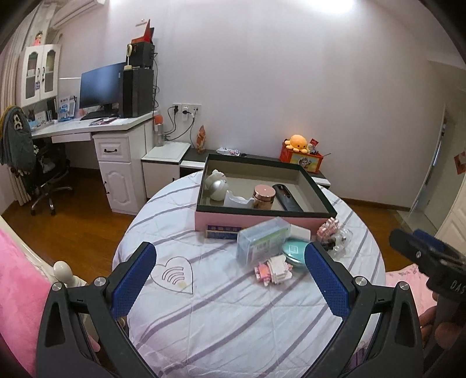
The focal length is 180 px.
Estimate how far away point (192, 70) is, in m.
1.179
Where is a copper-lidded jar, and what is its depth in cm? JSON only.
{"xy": [264, 193], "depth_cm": 35.6}
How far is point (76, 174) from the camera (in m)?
1.647
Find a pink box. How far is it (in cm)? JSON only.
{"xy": [245, 174], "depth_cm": 51.9}
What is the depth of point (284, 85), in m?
1.238
